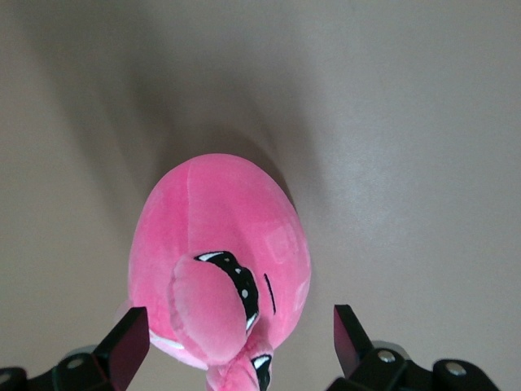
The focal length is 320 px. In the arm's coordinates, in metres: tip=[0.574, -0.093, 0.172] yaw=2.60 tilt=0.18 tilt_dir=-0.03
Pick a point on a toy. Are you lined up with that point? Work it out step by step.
Toy: at (220, 266)
Spot straight below the gripper: (241, 311)
Gap right in the image ≈ -0.013 m
Gap up in the image ≈ 0.021 m
Image right, in the arm's axes = (cos(yaw), sin(yaw)) = (cos(2.60), sin(2.60)) = (-0.857, 0.516)
Image up, in the arm's axes = (-sin(yaw), cos(yaw)) = (-0.516, -0.857)
Move = gap right × image right + gap up × image up = -0.013 × (-0.857, 0.516) + 0.021 × (-0.516, -0.857) = (0.000, -0.025) m
Goal = tip + move = (0.574, -0.093) + (0.000, -0.025) = (0.574, -0.118) m
Length of the move = √(0.000² + (-0.025)²) = 0.025 m
Lined up (within 0.02 m)? 0.025 ≥ 0.02, so no
